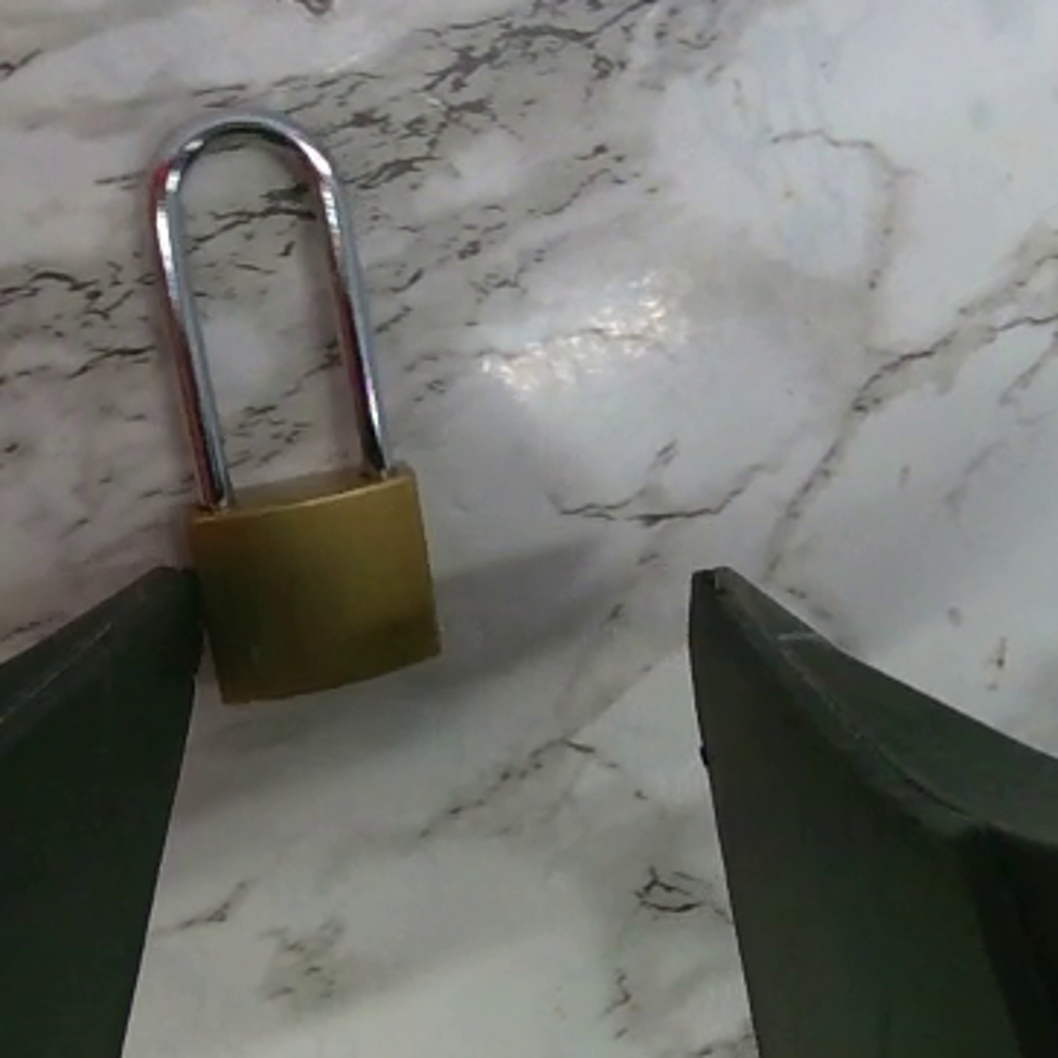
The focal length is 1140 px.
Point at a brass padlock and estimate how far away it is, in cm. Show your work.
Location: (312, 565)
Edges: (235, 111), (331, 687)
Size in the image = sqrt((331 - 235)^2 + (687 - 111)^2) = 584 px
Actual size ≈ 7.4 cm
Depth = focal length * actual size / size in the image = 1140 * 7.4 / 584 = 14.4 cm
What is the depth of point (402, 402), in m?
0.155
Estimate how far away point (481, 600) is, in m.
0.166
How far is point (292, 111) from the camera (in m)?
0.140
